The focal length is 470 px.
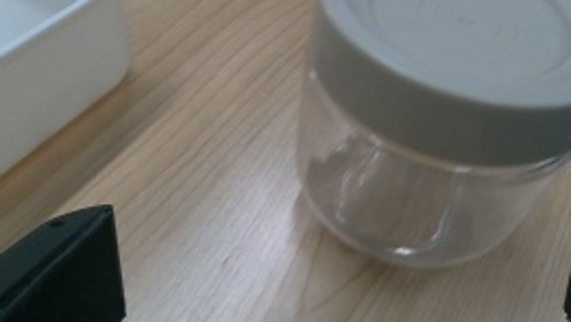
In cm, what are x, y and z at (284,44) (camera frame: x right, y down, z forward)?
(0.0, -5.8, 24.3)

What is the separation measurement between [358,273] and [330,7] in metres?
0.091

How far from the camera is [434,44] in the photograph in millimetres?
118

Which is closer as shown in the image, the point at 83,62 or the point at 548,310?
the point at 548,310

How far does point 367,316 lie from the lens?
0.503ft

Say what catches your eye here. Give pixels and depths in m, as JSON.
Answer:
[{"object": "grey-white screw lid", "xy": [478, 31], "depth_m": 0.123}]

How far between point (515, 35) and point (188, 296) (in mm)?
125

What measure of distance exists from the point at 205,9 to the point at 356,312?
18.0 centimetres

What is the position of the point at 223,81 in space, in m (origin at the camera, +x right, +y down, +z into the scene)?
(-0.029, -0.037, 0.224)

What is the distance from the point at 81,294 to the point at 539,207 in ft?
0.562

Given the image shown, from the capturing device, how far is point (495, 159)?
0.109 m

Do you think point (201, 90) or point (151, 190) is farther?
point (201, 90)

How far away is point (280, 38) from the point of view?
0.246m

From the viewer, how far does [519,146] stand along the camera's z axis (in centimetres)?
10.6

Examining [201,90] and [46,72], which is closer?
[46,72]

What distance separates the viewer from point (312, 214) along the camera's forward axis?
0.584 feet

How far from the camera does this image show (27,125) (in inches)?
6.77

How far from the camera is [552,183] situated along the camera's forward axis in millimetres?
190
